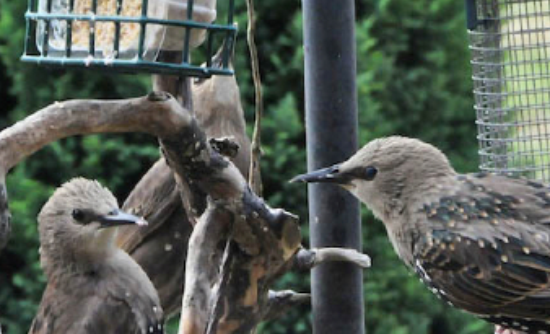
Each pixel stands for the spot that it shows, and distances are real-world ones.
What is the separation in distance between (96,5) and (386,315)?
2197 mm

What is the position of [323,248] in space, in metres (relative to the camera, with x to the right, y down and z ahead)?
(0.08, 0.14, 5.62)

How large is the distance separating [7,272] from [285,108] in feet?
2.75

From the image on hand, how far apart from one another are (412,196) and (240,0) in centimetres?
174

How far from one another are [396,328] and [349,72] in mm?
2583

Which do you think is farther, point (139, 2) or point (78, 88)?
point (78, 88)

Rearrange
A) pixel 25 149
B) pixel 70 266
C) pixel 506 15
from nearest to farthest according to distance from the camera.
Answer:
pixel 25 149, pixel 70 266, pixel 506 15

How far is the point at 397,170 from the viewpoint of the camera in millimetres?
6681

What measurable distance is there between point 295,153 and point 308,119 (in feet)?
7.62

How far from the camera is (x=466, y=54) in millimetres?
8427

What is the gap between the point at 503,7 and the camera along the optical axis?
751 centimetres

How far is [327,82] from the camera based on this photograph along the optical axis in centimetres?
551

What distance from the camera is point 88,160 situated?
7954mm

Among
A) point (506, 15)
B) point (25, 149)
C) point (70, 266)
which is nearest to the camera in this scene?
point (25, 149)

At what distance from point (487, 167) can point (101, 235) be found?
6.38 ft

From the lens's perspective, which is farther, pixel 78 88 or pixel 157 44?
pixel 78 88

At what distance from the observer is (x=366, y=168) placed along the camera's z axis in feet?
19.3

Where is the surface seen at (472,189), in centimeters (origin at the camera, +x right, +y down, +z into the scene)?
(42, 5, 694)

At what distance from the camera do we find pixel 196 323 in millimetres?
4959

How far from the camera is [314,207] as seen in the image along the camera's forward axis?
5.77 m

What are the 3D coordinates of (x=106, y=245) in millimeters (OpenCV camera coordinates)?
(-312, 145, 5988)

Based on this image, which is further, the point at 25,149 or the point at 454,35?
the point at 454,35

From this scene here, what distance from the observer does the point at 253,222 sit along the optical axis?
5.40 metres
